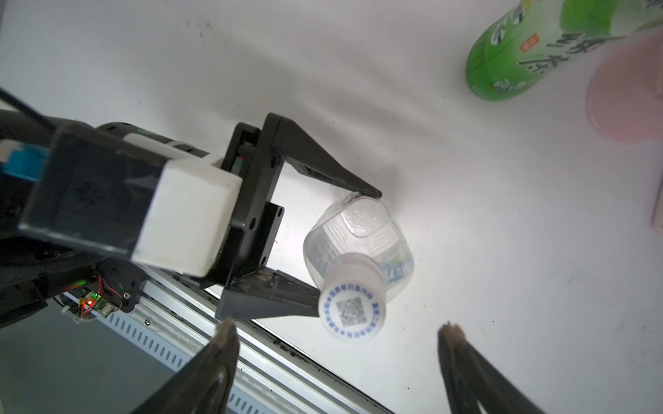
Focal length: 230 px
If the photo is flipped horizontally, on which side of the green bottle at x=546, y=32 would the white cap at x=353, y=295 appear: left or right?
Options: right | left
right
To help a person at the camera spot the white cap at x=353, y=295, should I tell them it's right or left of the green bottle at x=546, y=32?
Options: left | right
left
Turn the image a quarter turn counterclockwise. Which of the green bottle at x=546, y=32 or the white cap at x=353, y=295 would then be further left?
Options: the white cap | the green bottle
the green bottle
